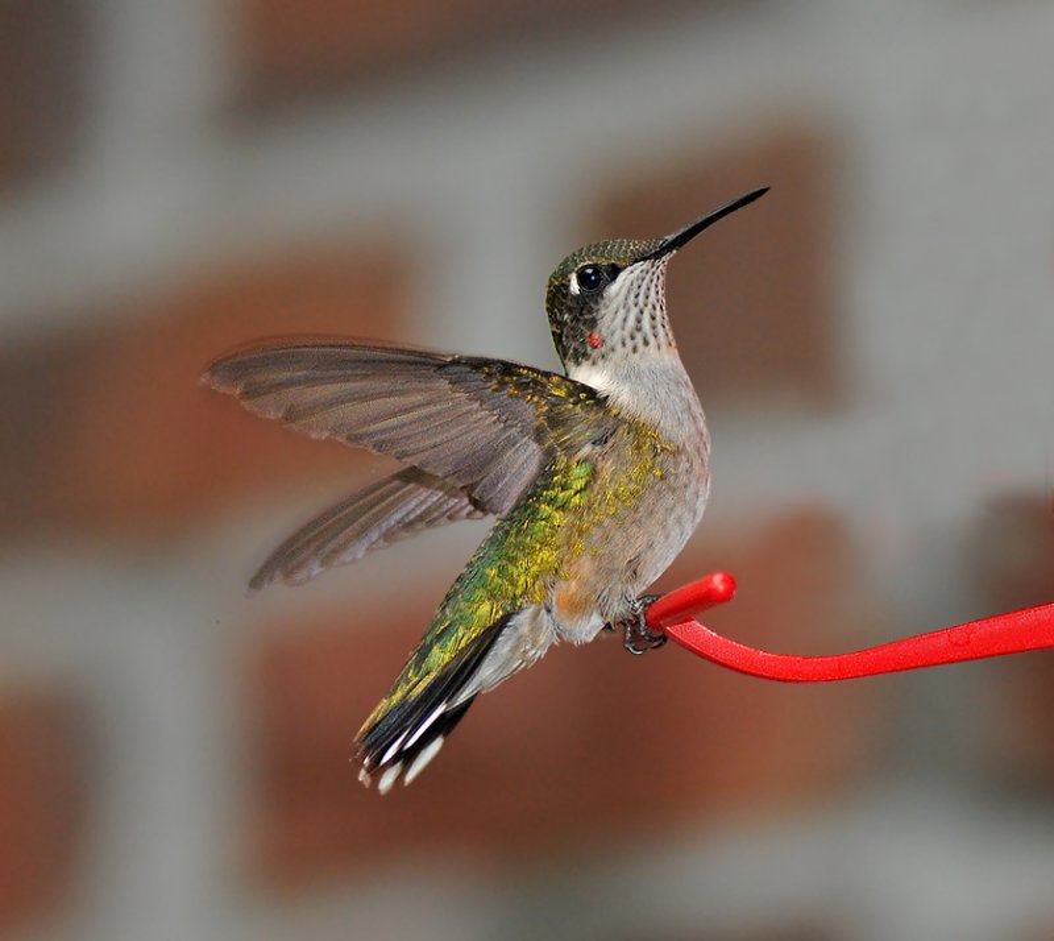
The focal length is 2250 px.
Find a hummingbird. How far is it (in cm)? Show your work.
Location: (514, 467)
Endpoints: (356, 741), (767, 187)
Size in pixels = √((767 - 356)² + (741 - 187)²) = 690 px
Physical size ≈ 8.0 cm
Depth = focal length × physical size / size in pixels = 2250 × 8.0 / 690 = 26.1 cm
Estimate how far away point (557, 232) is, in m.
0.340
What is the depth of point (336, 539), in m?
0.266
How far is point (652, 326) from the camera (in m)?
0.269
